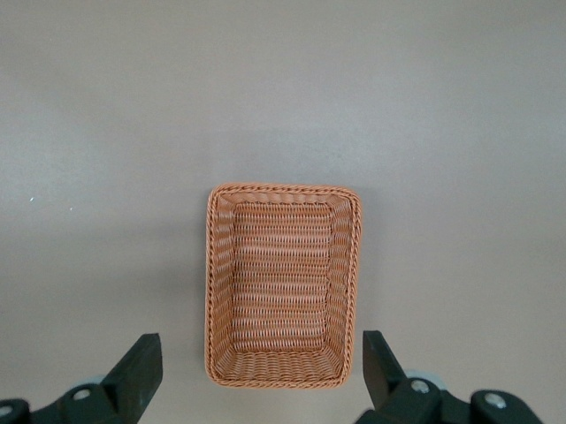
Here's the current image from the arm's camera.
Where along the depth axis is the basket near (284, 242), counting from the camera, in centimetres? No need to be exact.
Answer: 60
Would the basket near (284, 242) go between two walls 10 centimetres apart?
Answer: No
